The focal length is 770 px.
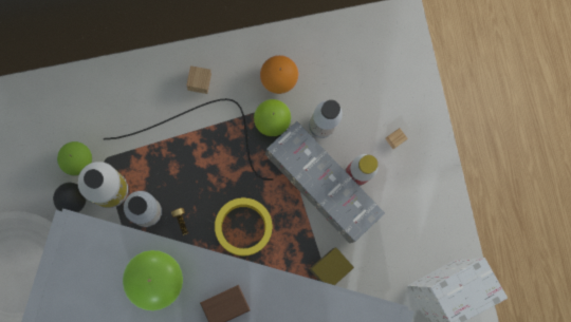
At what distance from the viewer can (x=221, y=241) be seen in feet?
4.25

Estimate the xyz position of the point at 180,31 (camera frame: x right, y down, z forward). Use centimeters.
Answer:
(-21.5, -26.6, 157.3)

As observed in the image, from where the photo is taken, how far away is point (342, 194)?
1301mm

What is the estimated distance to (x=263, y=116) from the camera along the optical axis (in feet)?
4.34

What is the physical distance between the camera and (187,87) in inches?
53.31

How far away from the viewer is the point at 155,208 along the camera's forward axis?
1260mm

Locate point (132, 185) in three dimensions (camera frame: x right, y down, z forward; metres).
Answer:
(-0.270, 0.043, 1.349)

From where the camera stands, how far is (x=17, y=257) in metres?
1.31

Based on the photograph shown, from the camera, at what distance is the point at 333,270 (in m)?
1.30

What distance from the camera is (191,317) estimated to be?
0.81m

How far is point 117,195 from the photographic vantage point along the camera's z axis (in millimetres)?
1270
